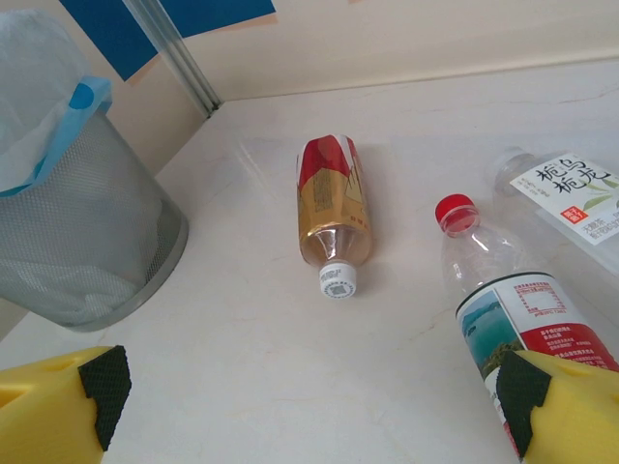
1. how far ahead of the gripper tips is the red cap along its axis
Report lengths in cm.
22.0
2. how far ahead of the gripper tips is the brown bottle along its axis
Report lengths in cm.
22.3
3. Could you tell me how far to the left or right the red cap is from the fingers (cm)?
11.8 right
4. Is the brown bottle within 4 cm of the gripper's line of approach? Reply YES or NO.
NO
